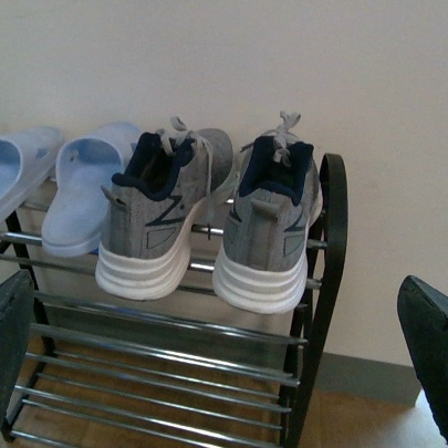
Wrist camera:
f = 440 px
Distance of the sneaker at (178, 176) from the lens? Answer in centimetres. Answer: 39.7 centimeters
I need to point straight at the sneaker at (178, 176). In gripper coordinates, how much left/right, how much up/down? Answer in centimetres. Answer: left by 1.1 centimeters, down by 12.0 centimeters
